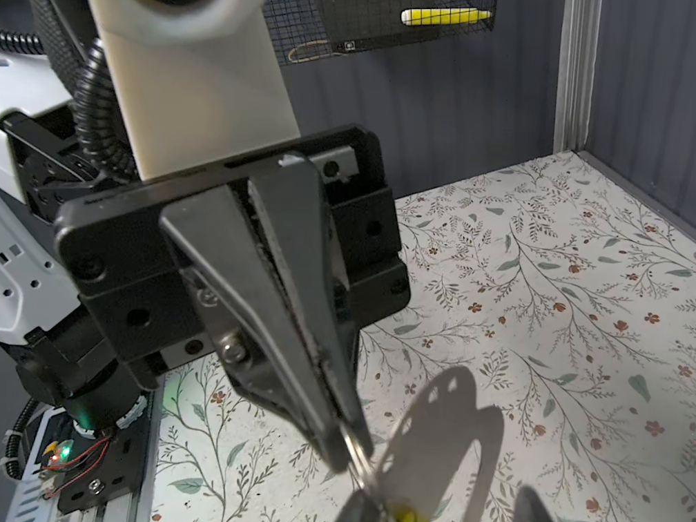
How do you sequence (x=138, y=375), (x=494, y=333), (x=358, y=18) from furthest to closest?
(x=358, y=18) → (x=494, y=333) → (x=138, y=375)

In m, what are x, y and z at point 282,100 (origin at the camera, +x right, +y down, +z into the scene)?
(-0.020, -0.050, 0.162)

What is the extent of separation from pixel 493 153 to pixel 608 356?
0.48 meters

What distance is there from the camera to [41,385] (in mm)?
494

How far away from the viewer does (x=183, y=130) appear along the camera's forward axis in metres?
0.16

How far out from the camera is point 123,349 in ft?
0.55

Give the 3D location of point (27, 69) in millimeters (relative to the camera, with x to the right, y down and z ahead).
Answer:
(-174, -102, 303)

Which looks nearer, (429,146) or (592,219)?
(592,219)

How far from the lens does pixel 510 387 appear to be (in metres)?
0.48

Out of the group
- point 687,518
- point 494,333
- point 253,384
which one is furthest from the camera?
point 494,333

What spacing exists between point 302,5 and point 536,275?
0.47m

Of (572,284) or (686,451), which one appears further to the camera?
(572,284)

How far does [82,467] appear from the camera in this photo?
0.53 m

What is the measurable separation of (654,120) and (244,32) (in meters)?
0.74

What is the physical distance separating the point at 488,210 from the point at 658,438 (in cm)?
41.1

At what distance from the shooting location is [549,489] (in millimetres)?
393

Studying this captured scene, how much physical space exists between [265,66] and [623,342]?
1.628 ft

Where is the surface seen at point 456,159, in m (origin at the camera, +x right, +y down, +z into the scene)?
(0.207, -0.180, 0.849)

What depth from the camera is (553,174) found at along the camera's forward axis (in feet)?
2.51

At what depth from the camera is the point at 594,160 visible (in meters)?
0.78

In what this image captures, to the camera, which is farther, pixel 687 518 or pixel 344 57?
pixel 344 57

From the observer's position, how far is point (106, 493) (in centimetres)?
50.1

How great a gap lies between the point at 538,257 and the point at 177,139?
56.2 centimetres
